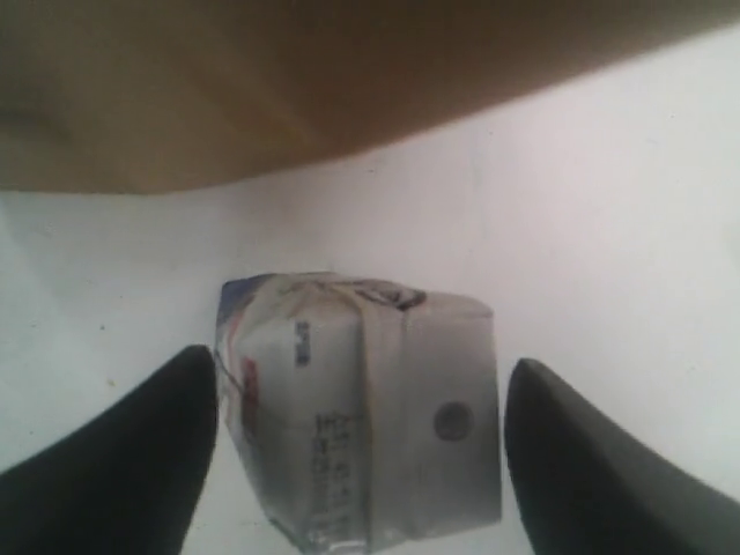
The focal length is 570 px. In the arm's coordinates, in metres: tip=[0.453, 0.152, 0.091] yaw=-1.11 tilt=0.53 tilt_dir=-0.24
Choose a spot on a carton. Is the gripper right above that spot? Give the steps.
Carton: at (371, 406)
Where the gripper would land: (366, 403)
Error right in the picture ≈ -0.009 m
Error up in the picture ≈ 0.005 m
Picture right, in the arm's axes = (cos(yaw), sin(yaw)) = (cos(-1.11), sin(-1.11)) = (0.445, -0.896)
Picture up, in the arm's axes = (-sin(yaw), cos(yaw)) = (0.896, 0.445)
Move = error right * picture right + error up * picture up = -0.009 * (0.445, -0.896) + 0.005 * (0.896, 0.445) = (0.000, 0.010) m
Target = tip + move = (0.453, 0.152) + (0.000, 0.010) = (0.453, 0.162) m
Distance to move = sqrt(0.000^2 + 0.010^2) = 0.010 m
Lined up (within 0.02 m)? 0.010 < 0.02, so yes
